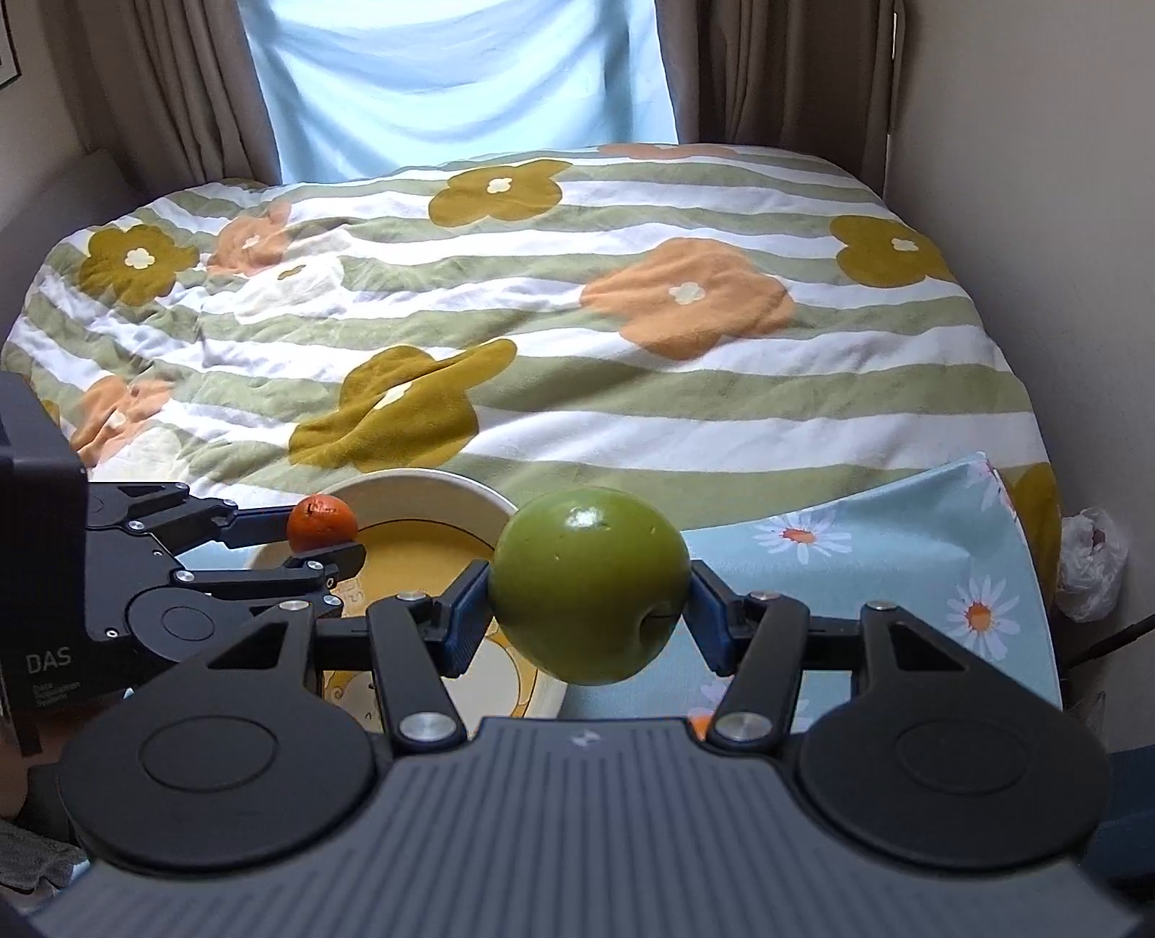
(1) Turning the picture a quarter turn clockwise, is the green apple then above or below the tangerine at <322, 524>? Answer in JSON.
Solution: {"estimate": "below"}
(2) Numbering the items starting from the image's right edge, which gets number 1, the tangerine at <322, 524> or the green apple? Answer in JSON.
Solution: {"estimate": "the green apple"}
(3) Pushed sideways the short way to the frame's border, which border does the blue daisy cloth at <903, 549> hit, left or right? Answer in JSON.
Solution: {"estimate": "right"}
(4) Sorting the image centre and the blue daisy cloth at <903, 549> by x ascending, which comes first, the centre or the object? Answer in JSON.
Solution: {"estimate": "the centre"}
